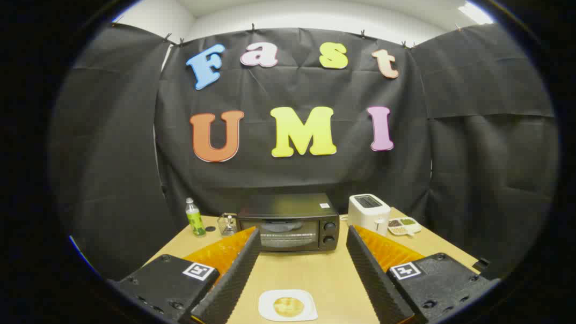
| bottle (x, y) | x=195, y=218 |
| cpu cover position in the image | not visible |
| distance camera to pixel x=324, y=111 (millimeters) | 967 |
